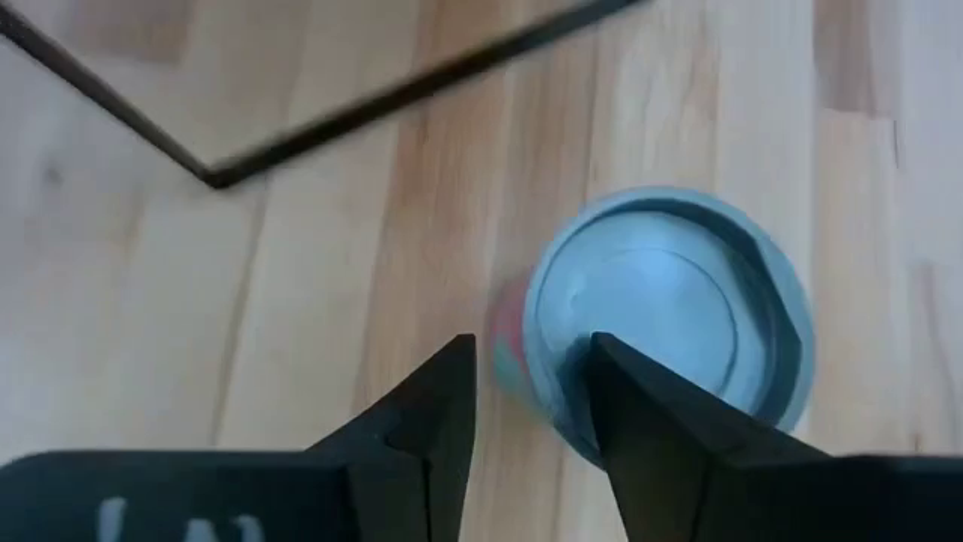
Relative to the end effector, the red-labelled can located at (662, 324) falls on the right.
